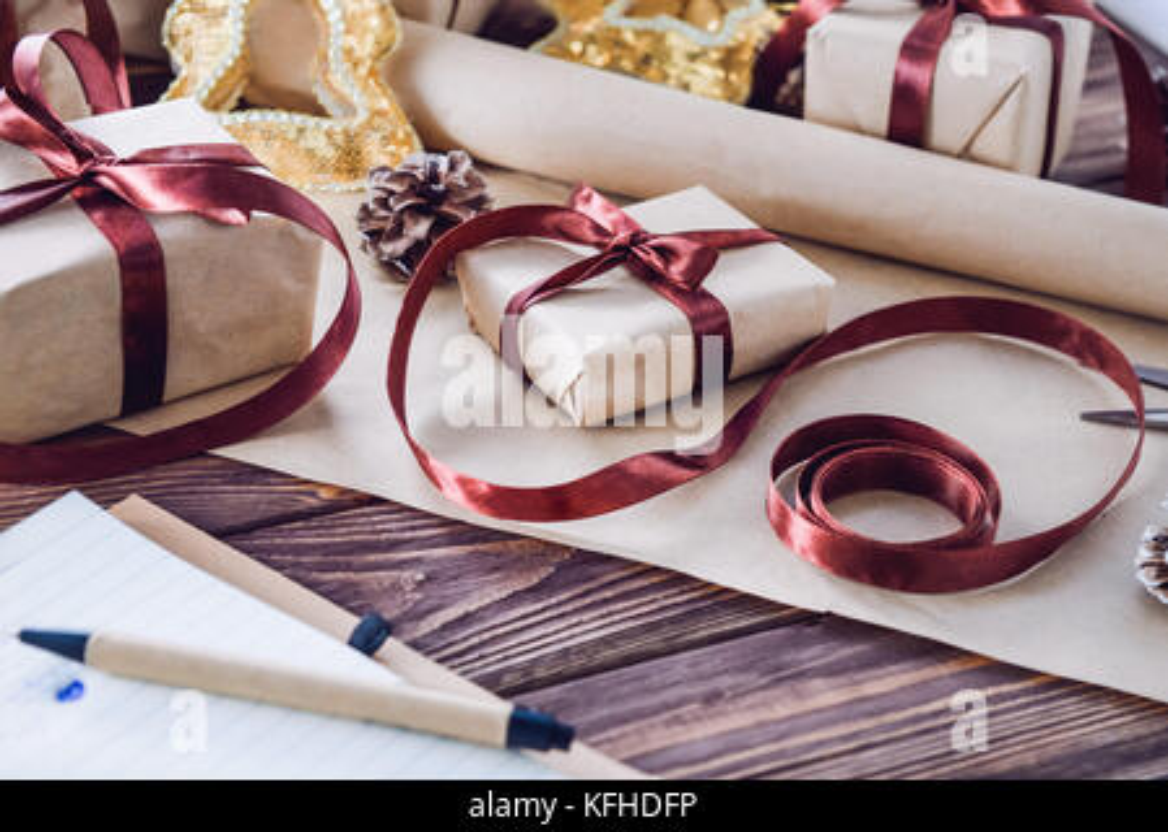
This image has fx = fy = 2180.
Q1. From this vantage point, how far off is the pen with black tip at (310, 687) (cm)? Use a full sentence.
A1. The camera sees the pen with black tip at (310, 687) at a depth of 57.7cm.

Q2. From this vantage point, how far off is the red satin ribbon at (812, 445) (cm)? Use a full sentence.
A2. The camera sees the red satin ribbon at (812, 445) at a depth of 68.9cm.

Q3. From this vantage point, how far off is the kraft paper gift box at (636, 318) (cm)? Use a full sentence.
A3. The camera sees the kraft paper gift box at (636, 318) at a depth of 68.6cm.

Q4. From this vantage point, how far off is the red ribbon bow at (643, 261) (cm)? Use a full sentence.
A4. The camera sees the red ribbon bow at (643, 261) at a depth of 70.1cm.

